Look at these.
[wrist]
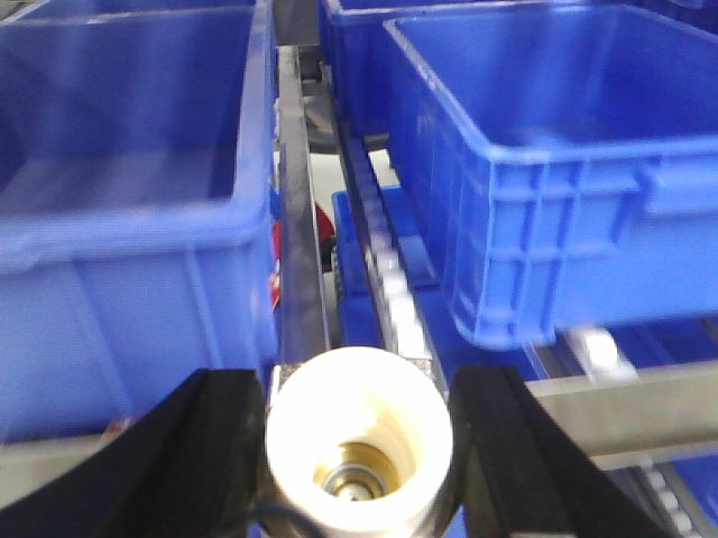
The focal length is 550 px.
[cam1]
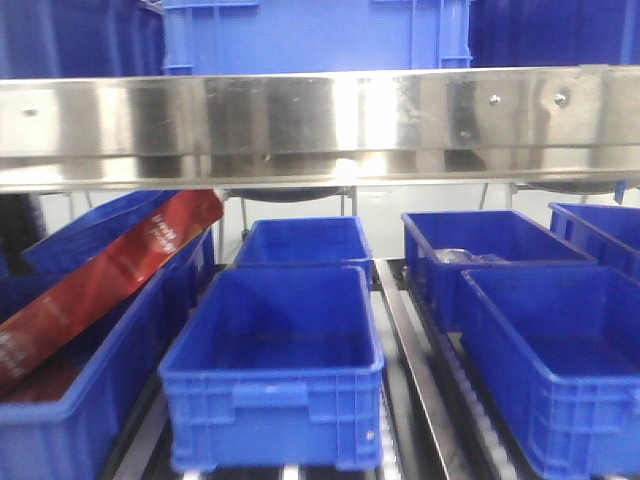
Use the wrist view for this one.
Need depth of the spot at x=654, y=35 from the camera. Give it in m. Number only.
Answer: 0.644
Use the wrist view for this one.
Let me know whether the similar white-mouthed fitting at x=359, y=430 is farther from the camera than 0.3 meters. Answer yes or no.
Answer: no
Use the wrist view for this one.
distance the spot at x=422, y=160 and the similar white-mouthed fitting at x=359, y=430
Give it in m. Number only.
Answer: 0.444
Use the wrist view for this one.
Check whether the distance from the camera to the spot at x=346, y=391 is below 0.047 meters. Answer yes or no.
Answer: no
